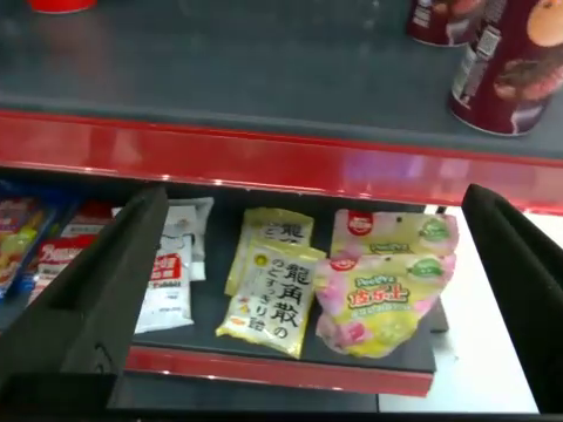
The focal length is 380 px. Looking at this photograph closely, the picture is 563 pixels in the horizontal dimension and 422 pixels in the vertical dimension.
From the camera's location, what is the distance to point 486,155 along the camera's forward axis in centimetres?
26.0

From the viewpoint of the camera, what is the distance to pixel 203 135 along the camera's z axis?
0.852ft

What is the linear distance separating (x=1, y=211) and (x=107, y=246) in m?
0.774

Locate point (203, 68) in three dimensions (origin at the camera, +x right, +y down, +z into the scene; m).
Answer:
(-0.064, -0.118, 0.321)

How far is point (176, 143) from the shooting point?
0.865 ft

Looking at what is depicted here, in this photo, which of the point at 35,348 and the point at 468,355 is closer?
the point at 35,348

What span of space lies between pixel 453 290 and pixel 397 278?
3.012 feet

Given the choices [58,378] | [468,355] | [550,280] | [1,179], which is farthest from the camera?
[468,355]

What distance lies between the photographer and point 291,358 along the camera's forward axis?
0.593 meters

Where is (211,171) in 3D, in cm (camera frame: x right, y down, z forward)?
(-4.8, -2.7, 27.0)

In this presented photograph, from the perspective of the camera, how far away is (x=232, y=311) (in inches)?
24.13

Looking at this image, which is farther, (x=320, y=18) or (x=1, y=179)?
(x=1, y=179)

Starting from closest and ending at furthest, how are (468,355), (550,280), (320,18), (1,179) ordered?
1. (550,280)
2. (320,18)
3. (1,179)
4. (468,355)

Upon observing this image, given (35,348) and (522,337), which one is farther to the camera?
(522,337)

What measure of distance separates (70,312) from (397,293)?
0.489 meters

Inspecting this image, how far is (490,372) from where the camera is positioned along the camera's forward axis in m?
1.137

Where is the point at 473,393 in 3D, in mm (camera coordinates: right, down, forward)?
(549, 521, 1096)

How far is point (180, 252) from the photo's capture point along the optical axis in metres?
0.645

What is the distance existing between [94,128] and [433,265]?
405mm

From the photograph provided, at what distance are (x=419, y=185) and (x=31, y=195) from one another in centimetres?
74.7

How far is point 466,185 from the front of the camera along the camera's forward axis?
269mm

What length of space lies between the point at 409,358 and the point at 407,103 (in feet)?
1.484

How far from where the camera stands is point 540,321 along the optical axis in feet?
0.289
